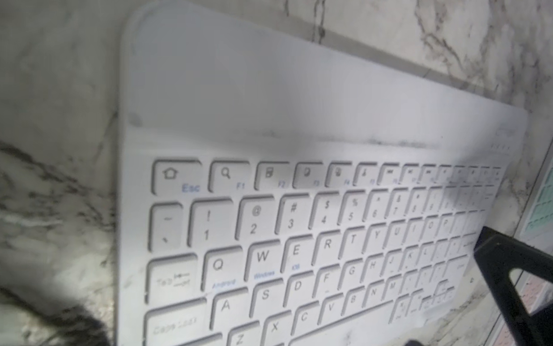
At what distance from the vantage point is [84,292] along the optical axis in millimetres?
77

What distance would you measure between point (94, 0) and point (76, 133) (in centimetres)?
2.7

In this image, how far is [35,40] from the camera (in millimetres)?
58

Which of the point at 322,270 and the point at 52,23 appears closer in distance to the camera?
the point at 52,23

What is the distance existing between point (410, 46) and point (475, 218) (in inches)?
5.94

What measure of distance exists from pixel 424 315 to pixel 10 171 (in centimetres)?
25.4

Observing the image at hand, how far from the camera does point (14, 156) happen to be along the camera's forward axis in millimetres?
60

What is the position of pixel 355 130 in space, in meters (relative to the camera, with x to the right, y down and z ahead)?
(0.030, -0.015, 0.121)

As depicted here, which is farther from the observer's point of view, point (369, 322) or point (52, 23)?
point (369, 322)

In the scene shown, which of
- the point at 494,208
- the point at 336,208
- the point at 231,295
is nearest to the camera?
the point at 231,295

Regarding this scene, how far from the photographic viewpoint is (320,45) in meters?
0.10

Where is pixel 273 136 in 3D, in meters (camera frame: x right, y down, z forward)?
(-0.001, -0.011, 0.099)

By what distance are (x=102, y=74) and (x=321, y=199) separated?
8.6cm

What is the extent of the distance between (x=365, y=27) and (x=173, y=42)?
6.8 centimetres

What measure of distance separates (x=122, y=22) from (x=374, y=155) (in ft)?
0.34

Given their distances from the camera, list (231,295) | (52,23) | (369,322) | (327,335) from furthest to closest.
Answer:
(369,322), (327,335), (231,295), (52,23)

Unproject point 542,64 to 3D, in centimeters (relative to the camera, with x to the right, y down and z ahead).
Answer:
(16.7, -6.4, 20.7)

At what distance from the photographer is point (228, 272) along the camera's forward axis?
0.343ft

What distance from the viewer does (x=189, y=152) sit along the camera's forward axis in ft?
0.28

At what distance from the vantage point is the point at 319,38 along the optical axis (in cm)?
9.9

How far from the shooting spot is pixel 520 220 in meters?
0.29

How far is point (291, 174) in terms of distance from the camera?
0.11m
